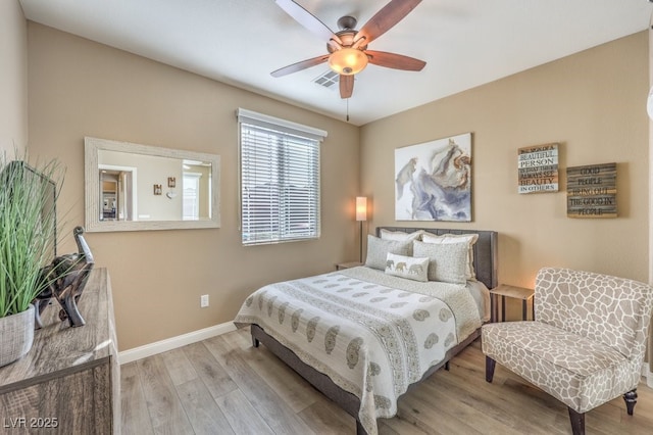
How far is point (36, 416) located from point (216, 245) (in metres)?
2.34

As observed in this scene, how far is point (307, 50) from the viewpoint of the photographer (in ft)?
7.90

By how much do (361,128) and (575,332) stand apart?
11.9ft

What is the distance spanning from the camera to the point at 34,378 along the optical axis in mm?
695

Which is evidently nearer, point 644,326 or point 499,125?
point 644,326

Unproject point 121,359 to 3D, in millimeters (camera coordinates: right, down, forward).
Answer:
(-1803, 1255, 2412)

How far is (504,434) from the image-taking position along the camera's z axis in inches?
64.6

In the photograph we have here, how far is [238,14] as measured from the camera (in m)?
1.98

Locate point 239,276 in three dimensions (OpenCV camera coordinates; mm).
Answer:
(-1003, 675, 3146)

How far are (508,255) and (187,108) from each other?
12.1ft

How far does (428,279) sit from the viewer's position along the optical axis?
282 cm

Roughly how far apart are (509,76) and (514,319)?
2550 mm

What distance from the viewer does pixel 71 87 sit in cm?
221

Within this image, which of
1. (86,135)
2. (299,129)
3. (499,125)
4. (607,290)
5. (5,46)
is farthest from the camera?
(299,129)

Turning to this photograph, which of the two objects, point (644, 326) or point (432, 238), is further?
point (432, 238)

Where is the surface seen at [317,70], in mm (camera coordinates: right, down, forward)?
(-86, -1458, 2725)

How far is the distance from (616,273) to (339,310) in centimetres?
238

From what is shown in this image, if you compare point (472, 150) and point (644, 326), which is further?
point (472, 150)

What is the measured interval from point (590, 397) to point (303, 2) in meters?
2.96

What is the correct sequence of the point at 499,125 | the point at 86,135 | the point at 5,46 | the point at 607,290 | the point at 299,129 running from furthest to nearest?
the point at 299,129
the point at 499,125
the point at 86,135
the point at 607,290
the point at 5,46

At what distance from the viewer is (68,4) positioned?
1.90 m

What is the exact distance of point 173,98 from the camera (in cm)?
270

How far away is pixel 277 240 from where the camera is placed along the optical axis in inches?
137
